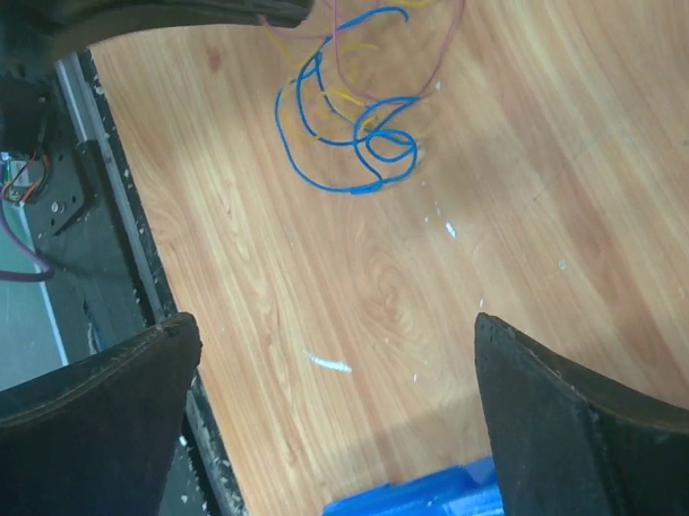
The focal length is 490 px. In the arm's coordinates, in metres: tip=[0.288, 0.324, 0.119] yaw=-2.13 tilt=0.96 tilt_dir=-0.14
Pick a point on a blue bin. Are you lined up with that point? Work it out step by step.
Blue bin: pixel (444, 508)
Going straight down, the gripper lands at: (449, 298)
Offset right in the image ≈ 0.027 m
Offset up in the image ≈ -0.061 m
Image right, in the arm's axes = (cos(yaw), sin(yaw)) = (cos(-2.13), sin(-2.13)) = (-0.531, -0.848)
Image up, in the arm's axes = (-sin(yaw), cos(yaw)) = (0.848, -0.531)
Move = offset right × image right + offset up × image up = 0.027 × (-0.531, -0.848) + (-0.061) × (0.848, -0.531) = (-0.066, 0.009) m
Target = tip + move = (0.288, 0.324) + (-0.066, 0.009) = (0.222, 0.333) m
Length of the move = √((-0.066)² + 0.009²) = 0.067 m
Lined up (within 0.02 m)? 0.067 ≥ 0.02, so no
